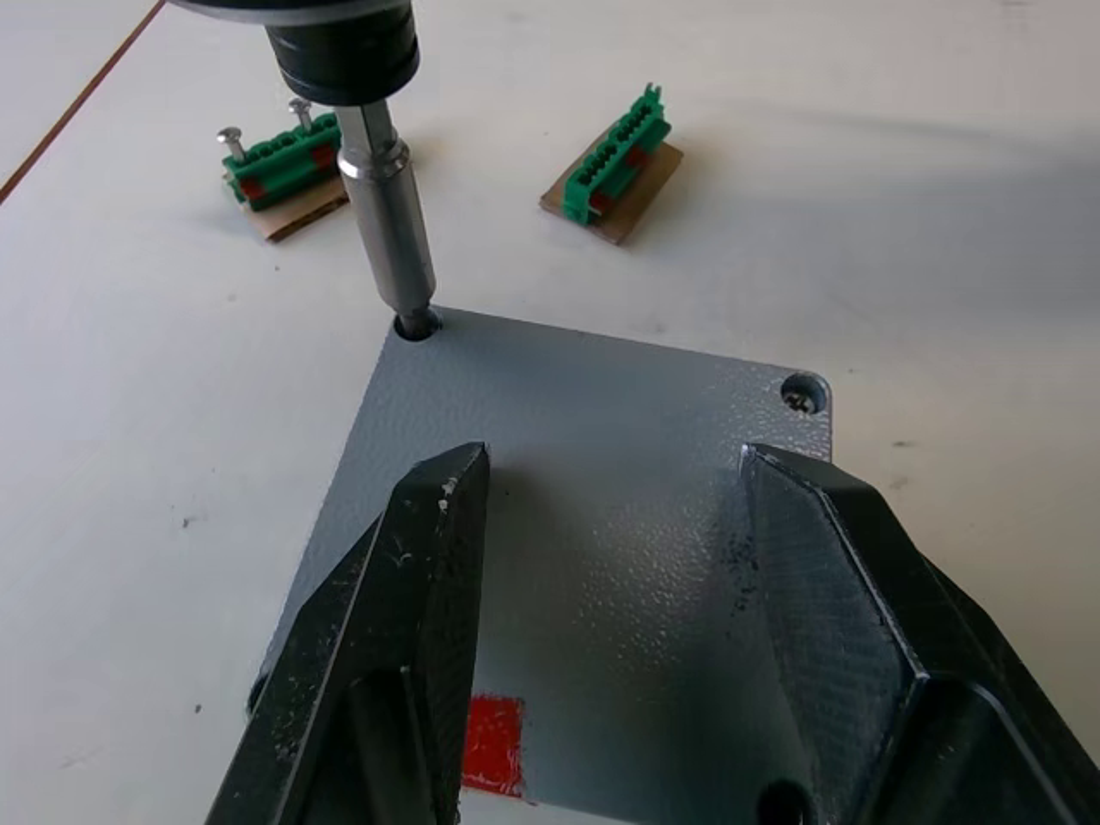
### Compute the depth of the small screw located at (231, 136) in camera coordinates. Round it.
The small screw located at (231, 136) sits about 0.18 m away.

